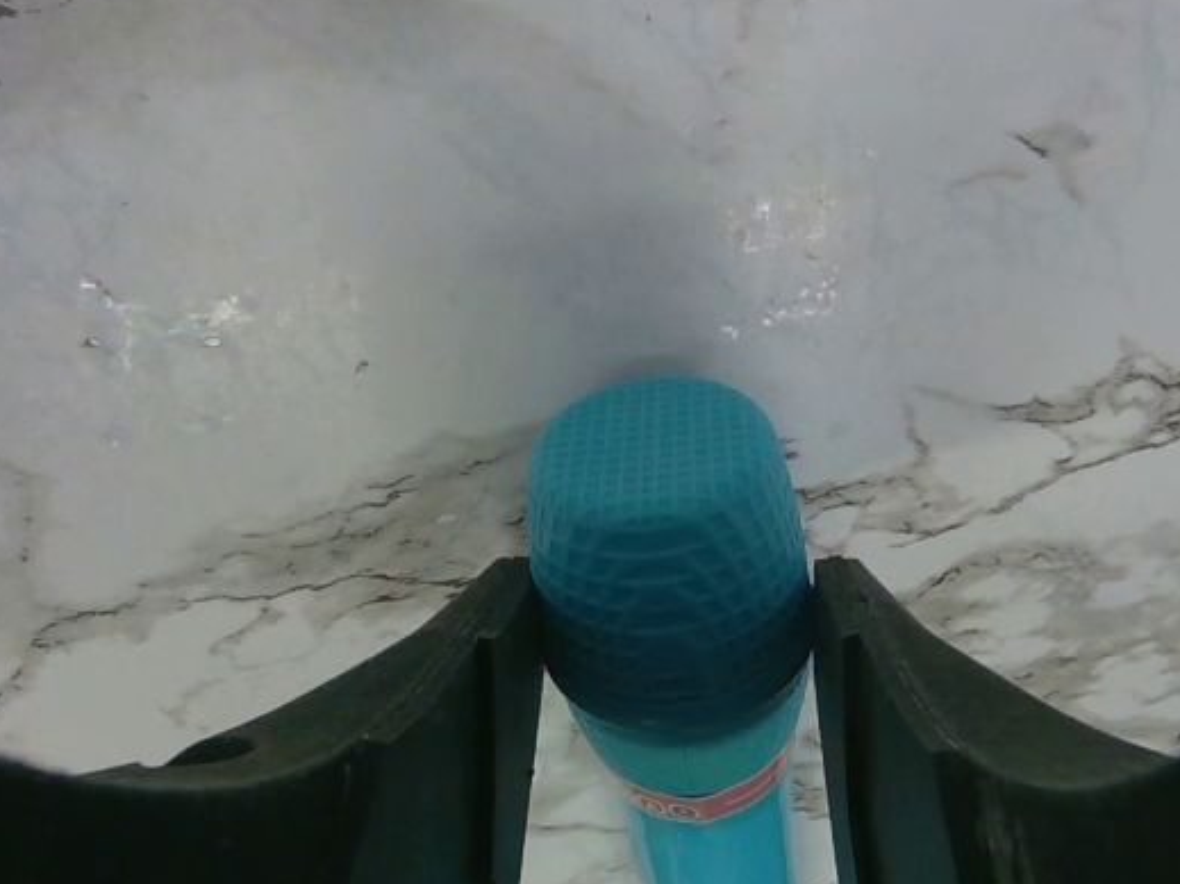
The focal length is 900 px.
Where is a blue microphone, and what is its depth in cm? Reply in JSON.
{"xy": [665, 541], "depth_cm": 11.9}
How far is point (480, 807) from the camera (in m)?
0.100
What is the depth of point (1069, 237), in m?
0.154
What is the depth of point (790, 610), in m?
0.134
